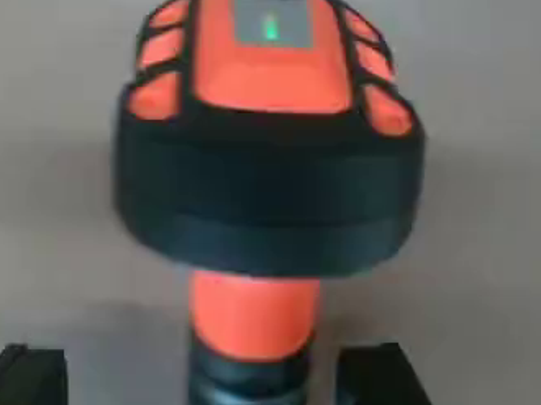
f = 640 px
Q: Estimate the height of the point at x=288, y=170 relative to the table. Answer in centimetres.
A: 9.2
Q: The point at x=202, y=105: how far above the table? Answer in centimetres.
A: 8.2
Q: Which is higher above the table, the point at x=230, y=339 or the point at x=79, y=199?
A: point at x=230, y=339
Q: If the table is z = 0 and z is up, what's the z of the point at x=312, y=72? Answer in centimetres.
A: 7.3
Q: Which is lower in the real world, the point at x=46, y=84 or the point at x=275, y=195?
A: point at x=46, y=84
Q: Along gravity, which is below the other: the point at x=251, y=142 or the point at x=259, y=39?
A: point at x=259, y=39
